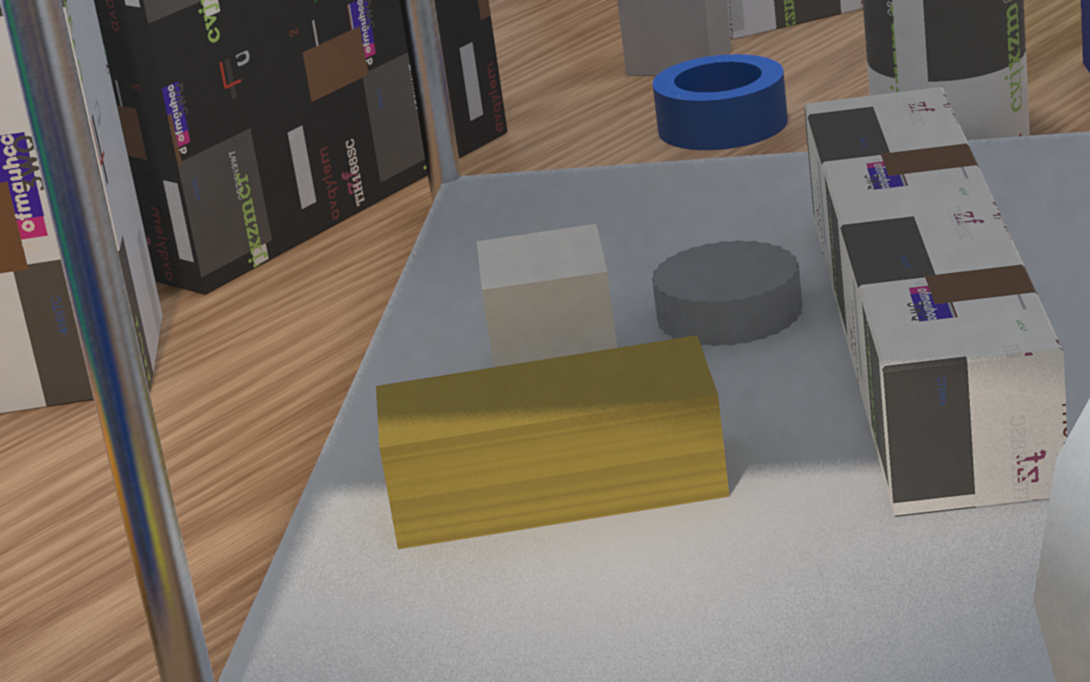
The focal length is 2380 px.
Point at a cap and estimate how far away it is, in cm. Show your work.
Pixel: (727, 292)
Edges: (655, 300), (799, 286)
Size in pixels = √((799 - 655)² + (300 - 286)²) = 145 px
Actual size ≈ 4.1 cm
Depth = focal length × actual size / size in pixels = 2380 × 4.1 / 145 = 67.3 cm
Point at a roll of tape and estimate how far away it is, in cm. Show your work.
Pixel: (720, 102)
Edges: (654, 109), (785, 96)
Size in pixels = √((785 - 654)² + (109 - 96)²) = 132 px
Actual size ≈ 4.7 cm
Depth = focal length × actual size / size in pixels = 2380 × 4.7 / 132 = 84.7 cm
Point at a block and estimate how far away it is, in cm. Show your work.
Pixel: (551, 442)
Edges: (383, 468), (720, 414)
Size in pixels = √((720 - 383)² + (468 - 414)²) = 341 px
Actual size ≈ 8.3 cm
Depth = focal length × actual size / size in pixels = 2380 × 8.3 / 341 = 57.9 cm
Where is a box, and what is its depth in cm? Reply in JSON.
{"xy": [934, 306], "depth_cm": 58.2}
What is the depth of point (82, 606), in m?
0.617
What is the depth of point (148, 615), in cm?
51.3
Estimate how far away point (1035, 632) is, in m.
0.521
